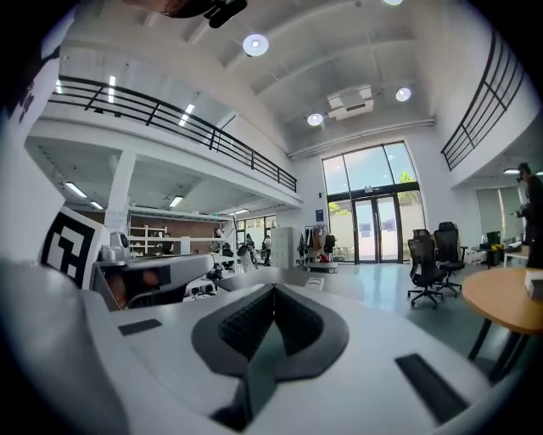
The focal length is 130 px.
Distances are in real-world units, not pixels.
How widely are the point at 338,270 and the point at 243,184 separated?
155.36 inches

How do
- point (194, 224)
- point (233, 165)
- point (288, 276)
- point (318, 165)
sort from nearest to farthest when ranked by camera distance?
point (288, 276)
point (233, 165)
point (318, 165)
point (194, 224)

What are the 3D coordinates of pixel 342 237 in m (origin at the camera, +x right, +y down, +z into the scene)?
(2.703, 0.721, 4.681)

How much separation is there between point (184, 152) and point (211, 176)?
69.3cm

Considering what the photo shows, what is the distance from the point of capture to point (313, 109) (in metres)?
4.15

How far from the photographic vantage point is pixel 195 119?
227.7 cm

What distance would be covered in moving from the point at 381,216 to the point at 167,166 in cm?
620.3

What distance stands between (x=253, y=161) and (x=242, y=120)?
5.898 feet

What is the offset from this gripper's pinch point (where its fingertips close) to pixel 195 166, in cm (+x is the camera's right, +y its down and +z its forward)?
(-146.0, -104.9, 197.5)

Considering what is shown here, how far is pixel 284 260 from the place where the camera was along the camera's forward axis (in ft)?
17.30

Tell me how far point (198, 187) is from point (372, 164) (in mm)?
6201

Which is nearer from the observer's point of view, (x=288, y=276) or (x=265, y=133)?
(x=288, y=276)

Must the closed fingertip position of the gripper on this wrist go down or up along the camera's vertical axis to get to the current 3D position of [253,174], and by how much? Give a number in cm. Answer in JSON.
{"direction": "up", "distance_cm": 120.6}

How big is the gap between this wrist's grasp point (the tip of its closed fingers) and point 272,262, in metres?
5.80

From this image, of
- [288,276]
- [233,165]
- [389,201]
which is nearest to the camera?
[288,276]

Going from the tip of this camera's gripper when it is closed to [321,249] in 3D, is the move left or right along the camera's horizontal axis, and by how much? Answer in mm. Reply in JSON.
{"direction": "right", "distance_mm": 1777}

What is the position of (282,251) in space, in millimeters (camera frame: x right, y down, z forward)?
(352, 1398, 5362)

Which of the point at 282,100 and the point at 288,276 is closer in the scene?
the point at 288,276

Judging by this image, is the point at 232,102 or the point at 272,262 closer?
the point at 232,102

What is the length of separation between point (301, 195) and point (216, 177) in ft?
12.80

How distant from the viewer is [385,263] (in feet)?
11.84

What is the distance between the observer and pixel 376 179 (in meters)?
4.02

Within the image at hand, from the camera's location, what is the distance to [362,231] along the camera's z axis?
4249 mm

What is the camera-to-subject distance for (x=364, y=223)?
4233 mm

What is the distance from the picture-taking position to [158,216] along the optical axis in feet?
7.04

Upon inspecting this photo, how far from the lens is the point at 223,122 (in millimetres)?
4016

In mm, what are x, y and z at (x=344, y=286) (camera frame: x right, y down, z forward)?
(625, 595, 968)
